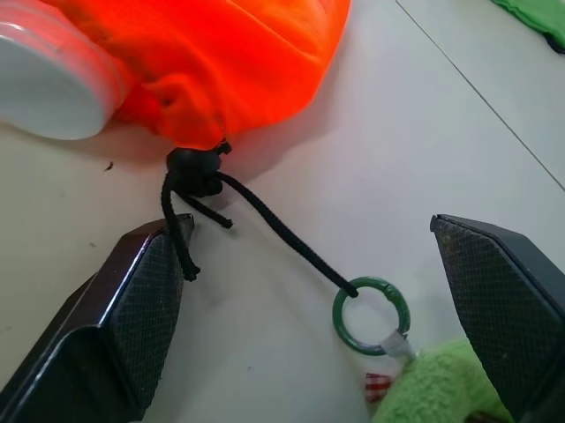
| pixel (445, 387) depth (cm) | 8.5 |
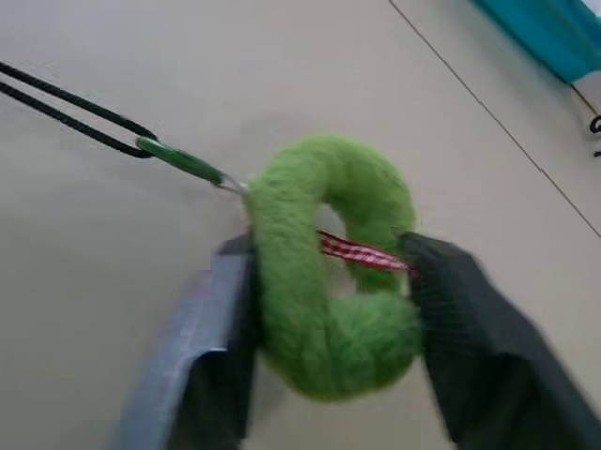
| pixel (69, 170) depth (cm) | 10.2 |
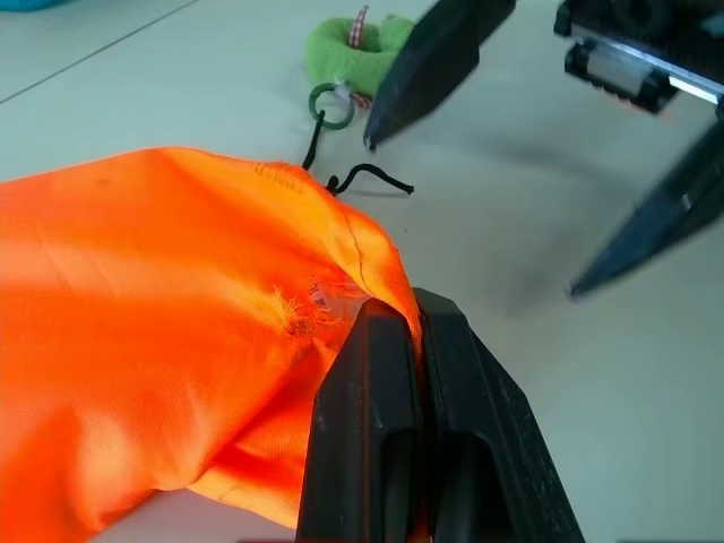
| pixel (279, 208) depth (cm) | 11.3 |
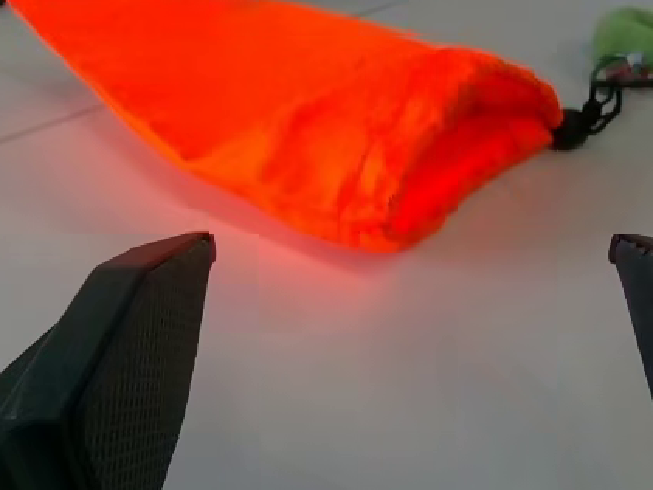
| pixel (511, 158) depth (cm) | 22.6 |
